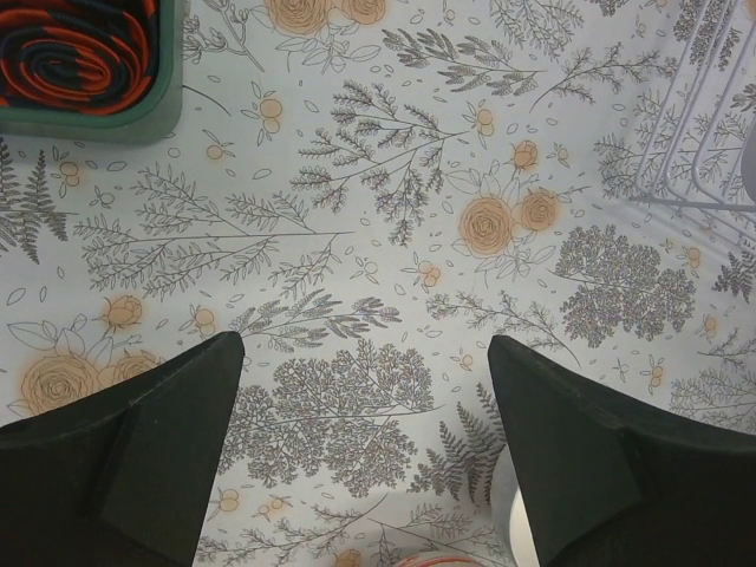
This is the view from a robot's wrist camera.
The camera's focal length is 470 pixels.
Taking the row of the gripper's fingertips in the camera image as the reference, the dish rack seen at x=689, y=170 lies above it.
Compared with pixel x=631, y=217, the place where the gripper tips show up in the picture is lower.
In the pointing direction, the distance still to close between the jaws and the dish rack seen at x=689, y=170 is 21.2 centimeters.
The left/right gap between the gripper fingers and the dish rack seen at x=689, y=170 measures 24.4 centimeters to the right.
